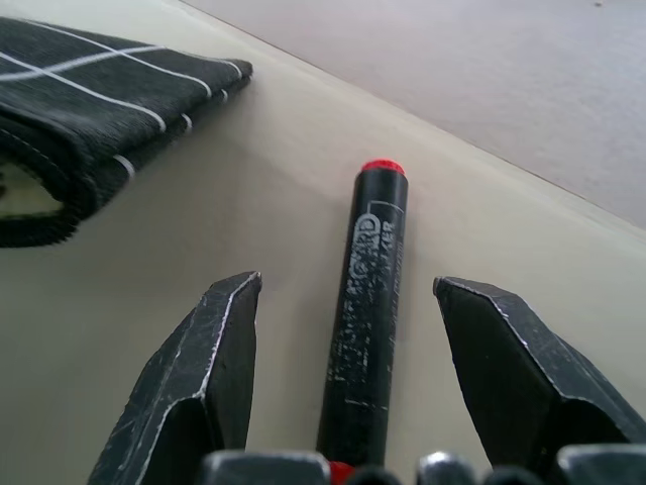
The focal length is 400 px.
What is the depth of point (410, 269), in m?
0.137
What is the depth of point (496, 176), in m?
0.162
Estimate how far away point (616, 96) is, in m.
0.189
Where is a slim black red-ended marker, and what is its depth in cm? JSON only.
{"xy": [353, 426], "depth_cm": 10.3}
